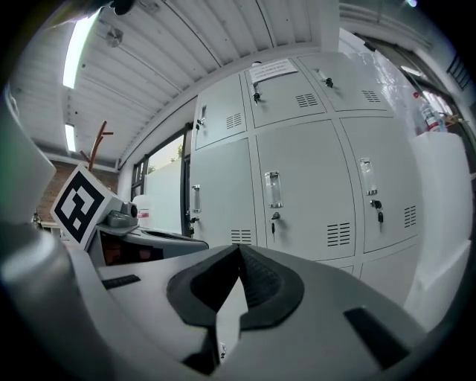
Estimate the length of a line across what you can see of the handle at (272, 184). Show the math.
Actual size: about 10.7 cm
Edge pixels: (271, 172), (275, 207)
Size in pixels = sqrt((275 - 271)^2 + (207 - 172)^2) = 35 px
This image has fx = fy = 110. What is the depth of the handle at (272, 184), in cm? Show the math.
Distance from the camera = focal length * actual size / size in pixels = 110 * 10.7 / 35 = 33.6 cm
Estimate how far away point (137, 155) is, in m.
2.404
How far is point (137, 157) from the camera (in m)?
2.462
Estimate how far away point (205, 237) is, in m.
0.391
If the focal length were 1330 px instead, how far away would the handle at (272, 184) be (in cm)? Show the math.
Distance from the camera = focal length * actual size / size in pixels = 1330 * 10.7 / 35 = 406.6 cm
